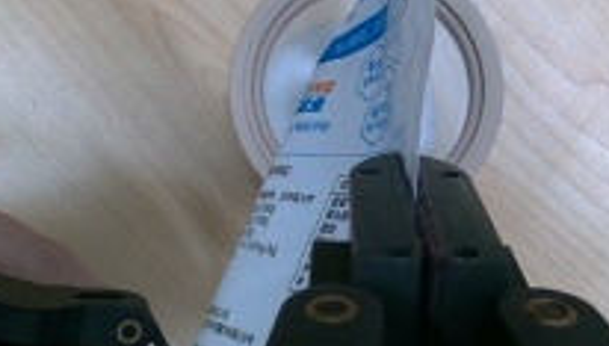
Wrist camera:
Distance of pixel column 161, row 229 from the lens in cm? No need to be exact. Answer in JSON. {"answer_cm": 28}
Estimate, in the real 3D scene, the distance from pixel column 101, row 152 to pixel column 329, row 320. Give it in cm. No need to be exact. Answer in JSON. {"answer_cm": 22}
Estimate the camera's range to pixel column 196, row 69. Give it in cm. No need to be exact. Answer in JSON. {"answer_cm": 28}
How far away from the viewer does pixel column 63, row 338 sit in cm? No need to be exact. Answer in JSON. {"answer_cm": 11}
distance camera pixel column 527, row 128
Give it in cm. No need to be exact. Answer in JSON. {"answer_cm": 28}
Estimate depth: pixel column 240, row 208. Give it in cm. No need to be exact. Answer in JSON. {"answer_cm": 28}
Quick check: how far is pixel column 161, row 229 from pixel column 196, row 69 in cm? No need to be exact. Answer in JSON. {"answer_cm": 7}
